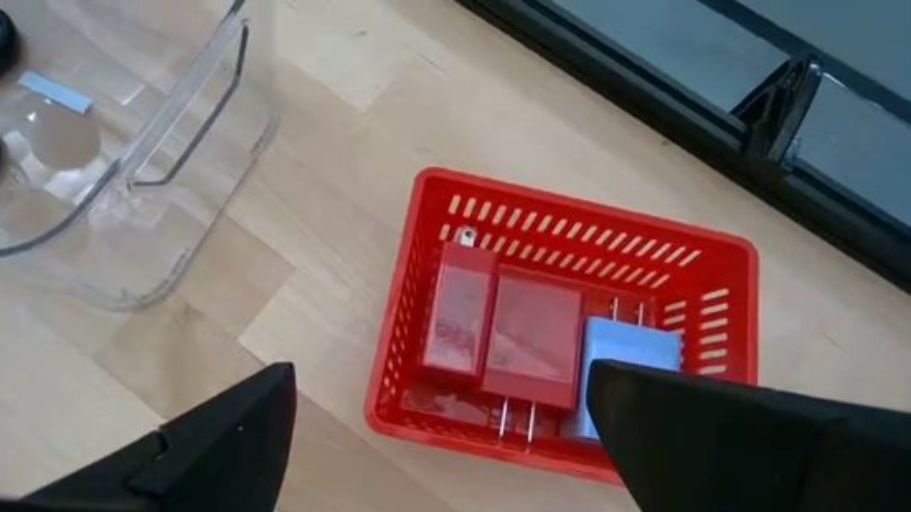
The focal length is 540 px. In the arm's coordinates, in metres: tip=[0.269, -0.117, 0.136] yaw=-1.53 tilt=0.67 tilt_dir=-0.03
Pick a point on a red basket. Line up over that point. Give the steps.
Red basket: pixel (707, 263)
Where the gripper would land: (412, 421)
Offset right in the image ≈ 0.135 m
Offset up in the image ≈ 0.072 m
Image right, in the arm's axes = (cos(yaw), sin(yaw)) = (cos(-1.53), sin(-1.53)) = (0.041, -0.999)
Image up, in the arm's axes = (-sin(yaw), cos(yaw)) = (0.999, 0.041)
Move = offset right * image right + offset up * image up = 0.135 * (0.041, -0.999) + 0.072 * (0.999, 0.041) = (0.077, -0.132) m
Goal = tip + move = (0.269, -0.117) + (0.077, -0.132) = (0.346, -0.249) m
Distance to move = sqrt(0.077^2 + (-0.132)^2) = 0.153 m
Lined up before the move (within 0.02 m)? 0.153 >= 0.02, so no
